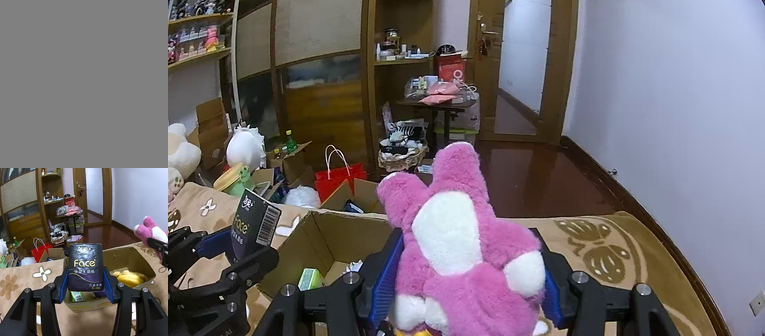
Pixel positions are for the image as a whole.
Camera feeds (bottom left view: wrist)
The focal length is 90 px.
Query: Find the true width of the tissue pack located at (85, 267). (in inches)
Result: 1.7 inches.
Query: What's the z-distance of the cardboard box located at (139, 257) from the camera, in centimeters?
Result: 23.8 centimeters.
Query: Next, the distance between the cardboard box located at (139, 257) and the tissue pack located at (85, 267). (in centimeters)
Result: 22.5 centimeters.
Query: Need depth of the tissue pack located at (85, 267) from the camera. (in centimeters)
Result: 10.1 centimeters.
